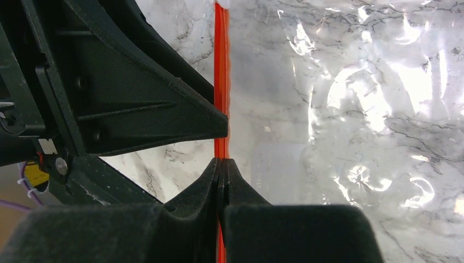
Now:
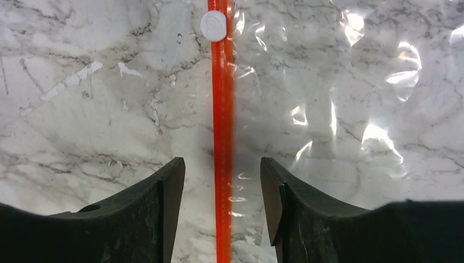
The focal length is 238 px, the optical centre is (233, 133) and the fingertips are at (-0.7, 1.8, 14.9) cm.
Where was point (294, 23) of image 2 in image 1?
[265, 27]
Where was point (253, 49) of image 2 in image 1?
[242, 43]
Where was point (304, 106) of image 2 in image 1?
[274, 81]
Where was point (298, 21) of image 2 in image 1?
[268, 25]
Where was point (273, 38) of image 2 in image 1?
[254, 36]
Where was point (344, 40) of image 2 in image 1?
[296, 36]
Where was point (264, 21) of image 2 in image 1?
[248, 27]
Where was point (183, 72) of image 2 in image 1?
[202, 60]
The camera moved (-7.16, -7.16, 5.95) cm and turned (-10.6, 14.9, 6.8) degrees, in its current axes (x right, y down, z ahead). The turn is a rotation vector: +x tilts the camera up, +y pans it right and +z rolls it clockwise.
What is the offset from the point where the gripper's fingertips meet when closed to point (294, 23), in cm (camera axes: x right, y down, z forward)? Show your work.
Same point in image 1: (265, 27)
Lens distortion: small
With the camera's turn undone = (265, 27) rotated by (10.6, -14.9, -6.8) degrees = (186, -32)
Shift in x = 186 - 294 = -108 px
Pixels from centre = 186 - 233 = -47 px
Depth = (focal length × move right - pixels from centre × move ahead) / shift = (238 × (-7.16) - (-47) × 5.95) / (-108) = (-1704.08 - (-279.65)) / (-108) = -1424.43 / (-108) = 13.2 cm
Right of the camera = (x - centre x) × depth / focal length = (294 - 233) × 13.2 / 238 = 3.4 cm
Down from the camera = (y - centre y) × depth / focal length = (23 - 133) × 13.2 / 238 = -6.1 cm
Offset = (right, down, depth) - fingertips = (3.4, -6.1, 13.2) - (-0.7, 1.8, 14.9) = (4.1, -7.9, -1.7) cm
Would closing now pinch that exact spot? no
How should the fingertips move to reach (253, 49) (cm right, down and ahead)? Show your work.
Same point in image 1: (242, 43)
Lens distortion: small
With the camera's turn undone = (242, 43) rotated by (10.6, -14.9, -6.8) degrees = (162, -12)
Shift in x = 162 - 253 = -91 px
Pixels from centre = 162 - 233 = -71 px
Depth = (focal length × move right - pixels from centre × move ahead) / shift = (238 × (-7.16) - (-71) × 5.95) / (-91) = (-1704.08 - (-422.45)) / (-91) = -1281.63 / (-91) = 14.1 cm
Right of the camera = (x - centre x) × depth / focal length = (253 - 233) × 14.1 / 238 = 1.2 cm
Down from the camera = (y - centre y) × depth / focal length = (49 - 133) × 14.1 / 238 = -5.0 cm
Offset = (right, down, depth) - fingertips = (1.2, -5.0, 14.1) - (-0.7, 1.8, 14.9) = (1.9, -6.8, -0.8) cm
Would closing now pinch that exact spot? no
